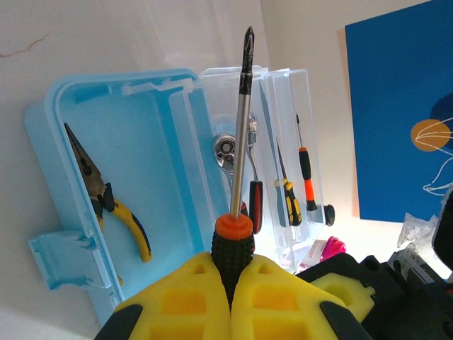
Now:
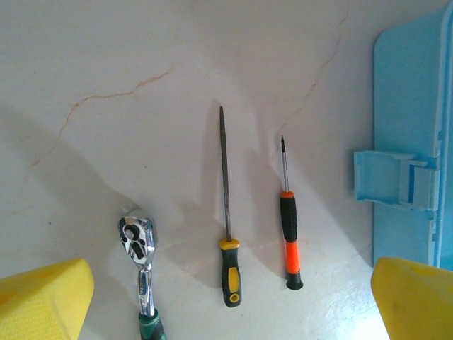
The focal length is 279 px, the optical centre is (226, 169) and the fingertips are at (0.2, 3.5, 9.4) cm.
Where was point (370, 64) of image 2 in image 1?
[27, 139]
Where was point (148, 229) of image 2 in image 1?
out of view
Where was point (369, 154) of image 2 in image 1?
[47, 238]
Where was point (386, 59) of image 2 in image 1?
[34, 137]
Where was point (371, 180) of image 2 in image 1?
[61, 263]
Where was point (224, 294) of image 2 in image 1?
out of view
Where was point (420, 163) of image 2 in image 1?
[83, 243]
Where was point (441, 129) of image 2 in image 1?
[86, 209]
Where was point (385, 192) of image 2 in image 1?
[75, 274]
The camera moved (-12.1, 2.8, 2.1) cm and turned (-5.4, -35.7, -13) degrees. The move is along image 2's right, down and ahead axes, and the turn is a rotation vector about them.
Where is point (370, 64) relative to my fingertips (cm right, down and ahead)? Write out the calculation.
Same point in image 1: (27, 139)
Lens distortion: small
Corrected for the turn = (27, 139) rotated by (5.4, 35.7, 13) degrees = (237, 100)
Disparity in x = 237 - 370 = -133 px
Pixels from centre = 237 - 226 = 11 px
Depth = (focal length · move right - pixels from centre · move ahead) / disparity = (279 · (-12.1) - 11 · 2.1) / (-133) = (-3375.9 - 23.1) / (-133) = -3399 / (-133) = 25.6 cm
Right of the camera ≈ 13.3 cm
Down from the camera ≈ -9.8 cm
Offset = (right, down, depth) - fingertips = (13.3, -9.8, 25.6) - (0.2, 3.5, 9.4) = (13.1, -13.3, 16.2) cm
Between the fingers? no
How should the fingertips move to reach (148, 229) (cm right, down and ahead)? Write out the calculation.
Same point in image 1: out of view, so can't triangulate
Depth by eye ≈ 20.2 cm
Right of the camera = (x - centre x) · depth / focal length = (148 - 226) · 20.2 / 279 = -5.6 cm
Down from the camera = (y - centre y) · depth / focal length = (229 - 169) · 20.2 / 279 = 4.3 cm
Offset = (right, down, depth) - fingertips = (-5.6, 4.3, 20.2) - (0.2, 3.5, 9.4) = (-5.8, 0.8, 10.8) cm
Between the fingers? no
